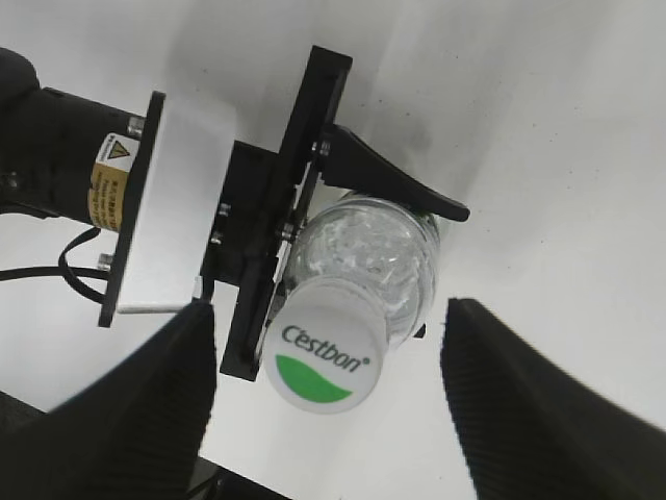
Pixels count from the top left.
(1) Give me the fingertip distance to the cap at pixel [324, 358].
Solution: About 0.6 centimeters.
